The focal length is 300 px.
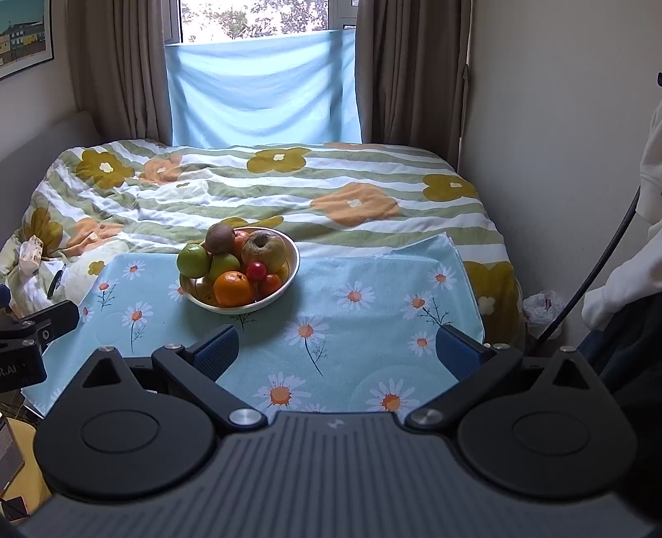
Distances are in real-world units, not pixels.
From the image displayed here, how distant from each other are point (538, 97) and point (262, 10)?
1.399 metres

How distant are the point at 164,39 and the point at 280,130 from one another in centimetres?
92.0

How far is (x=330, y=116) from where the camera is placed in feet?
5.324

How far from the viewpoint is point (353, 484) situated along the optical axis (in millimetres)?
40

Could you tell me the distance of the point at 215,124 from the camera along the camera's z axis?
1604 millimetres

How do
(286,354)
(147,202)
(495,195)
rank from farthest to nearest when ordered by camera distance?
1. (495,195)
2. (147,202)
3. (286,354)

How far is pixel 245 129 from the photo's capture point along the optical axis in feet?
5.345

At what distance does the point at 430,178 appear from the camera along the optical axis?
1.169 m

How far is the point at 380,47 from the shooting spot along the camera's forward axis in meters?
1.260

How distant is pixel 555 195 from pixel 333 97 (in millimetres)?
1256

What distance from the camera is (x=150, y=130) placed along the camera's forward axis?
1.481 metres

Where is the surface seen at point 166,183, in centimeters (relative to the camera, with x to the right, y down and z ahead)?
(-73.6, -30.7, 118.3)

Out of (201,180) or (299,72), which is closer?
(201,180)

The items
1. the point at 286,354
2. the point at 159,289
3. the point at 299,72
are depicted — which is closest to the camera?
the point at 286,354

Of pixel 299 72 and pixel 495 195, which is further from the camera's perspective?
pixel 299 72

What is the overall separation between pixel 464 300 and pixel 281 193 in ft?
2.599

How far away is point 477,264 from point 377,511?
2.616 ft

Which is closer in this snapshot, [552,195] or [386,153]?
[552,195]

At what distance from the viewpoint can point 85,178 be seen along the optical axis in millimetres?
1015

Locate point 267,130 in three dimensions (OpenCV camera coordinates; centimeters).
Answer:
(-38.2, -70.4, 164.0)

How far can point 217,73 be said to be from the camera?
1422mm

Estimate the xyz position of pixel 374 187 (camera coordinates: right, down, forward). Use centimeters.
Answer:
(14.5, -24.0, 108.7)

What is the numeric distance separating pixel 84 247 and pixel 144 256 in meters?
0.598
